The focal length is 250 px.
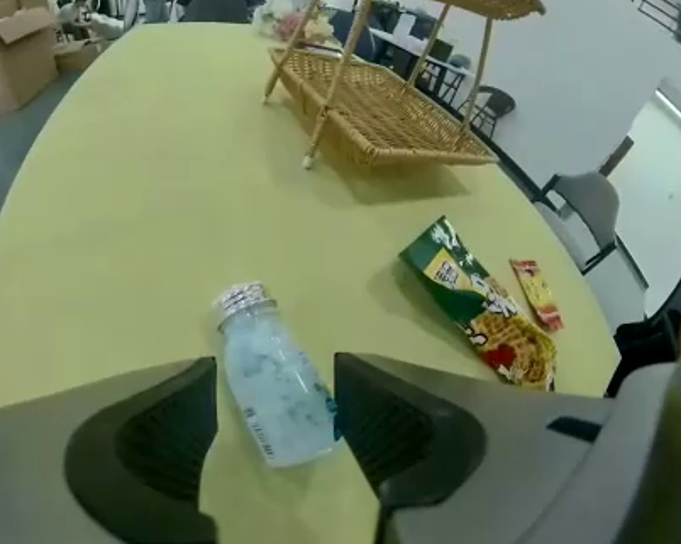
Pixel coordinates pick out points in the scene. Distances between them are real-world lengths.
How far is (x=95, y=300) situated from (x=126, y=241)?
45 millimetres

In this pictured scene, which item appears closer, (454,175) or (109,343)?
(109,343)

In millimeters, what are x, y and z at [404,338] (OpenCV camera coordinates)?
(42, 43, 173)

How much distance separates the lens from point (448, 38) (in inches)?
104.17

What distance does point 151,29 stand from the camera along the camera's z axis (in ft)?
1.270

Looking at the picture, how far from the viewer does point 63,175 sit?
0.124 metres

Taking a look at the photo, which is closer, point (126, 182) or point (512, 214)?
point (126, 182)

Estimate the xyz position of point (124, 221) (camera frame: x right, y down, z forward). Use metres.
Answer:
(-0.147, -0.032, 0.134)

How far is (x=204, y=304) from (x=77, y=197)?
0.461 ft

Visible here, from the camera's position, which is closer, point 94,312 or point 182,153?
point 94,312

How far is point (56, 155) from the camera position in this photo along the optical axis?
128mm

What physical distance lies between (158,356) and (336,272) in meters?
0.122

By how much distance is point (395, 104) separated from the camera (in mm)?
369

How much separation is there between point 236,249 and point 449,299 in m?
0.152

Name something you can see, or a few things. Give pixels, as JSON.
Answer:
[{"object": "small clear bottle", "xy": [273, 383]}]

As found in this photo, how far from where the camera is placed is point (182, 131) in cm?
20.1

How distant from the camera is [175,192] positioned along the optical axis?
16.2cm

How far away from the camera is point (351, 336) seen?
159mm
